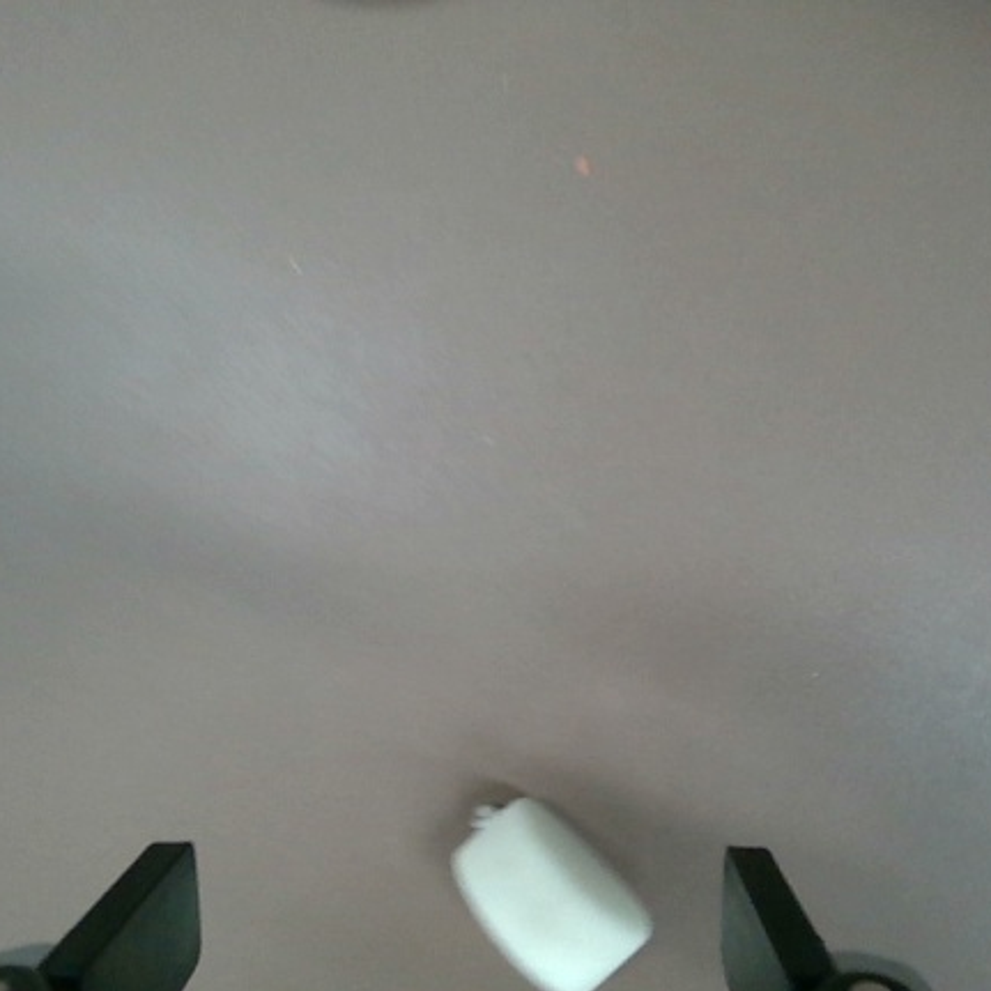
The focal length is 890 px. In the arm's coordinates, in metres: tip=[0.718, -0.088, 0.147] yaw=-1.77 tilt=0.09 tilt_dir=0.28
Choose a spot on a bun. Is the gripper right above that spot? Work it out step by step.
Bun: pixel (555, 897)
Where the gripper would land: (504, 734)
Offset right in the picture ≈ 0.017 m
Offset up in the picture ≈ -0.044 m
Picture right, in the arm's axes = (cos(yaw), sin(yaw)) = (cos(-1.77), sin(-1.77)) = (-0.198, -0.980)
Picture up, in the arm's axes = (-sin(yaw), cos(yaw)) = (0.980, -0.198)
Move = offset right · picture right + offset up · picture up = 0.017 · (-0.198, -0.980) + (-0.044) · (0.980, -0.198) = (-0.046, -0.008) m
Target = tip + move = (0.718, -0.088) + (-0.046, -0.008) = (0.672, -0.096) m
Distance to move = √((-0.046)² + (-0.008)²) = 0.047 m
Lined up (within 0.02 m)? 0.047 ≥ 0.02, so no
